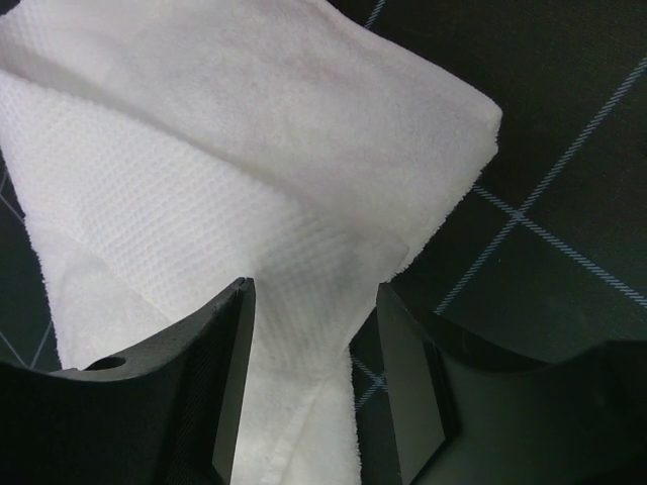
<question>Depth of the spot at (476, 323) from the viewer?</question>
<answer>Roughly 7.1 inches from the viewpoint.</answer>
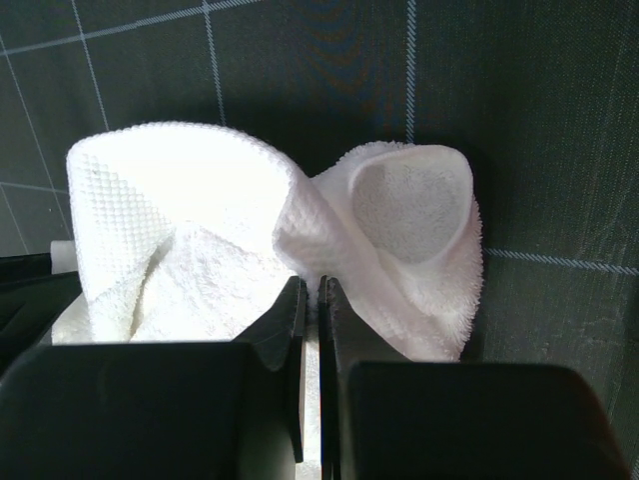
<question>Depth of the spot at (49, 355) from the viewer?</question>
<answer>Roughly 1.3 inches from the viewpoint.</answer>
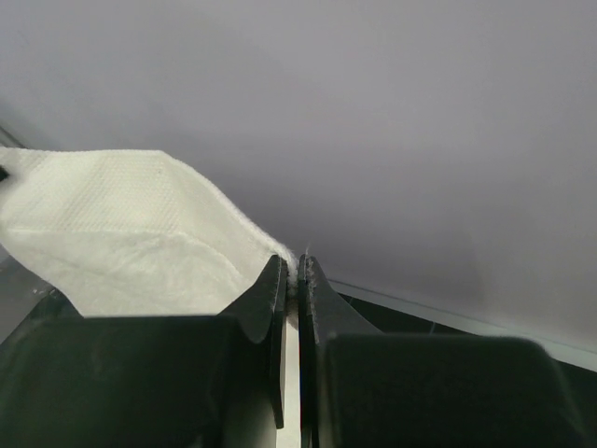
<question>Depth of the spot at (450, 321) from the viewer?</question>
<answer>Roughly 15.3 inches from the viewpoint.</answer>
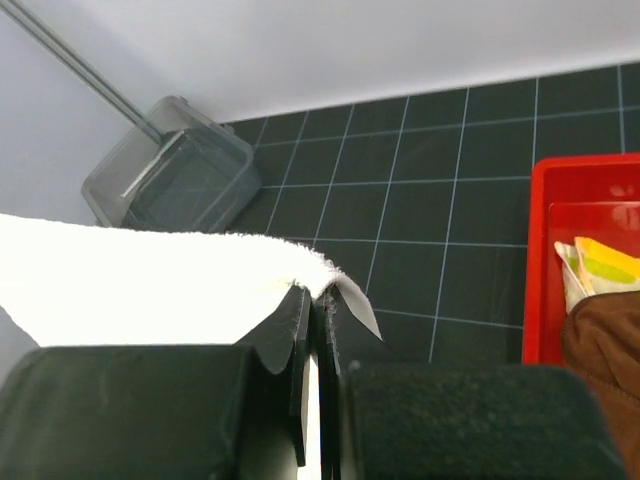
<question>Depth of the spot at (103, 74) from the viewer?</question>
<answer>Roughly 35.6 inches from the viewpoint.</answer>
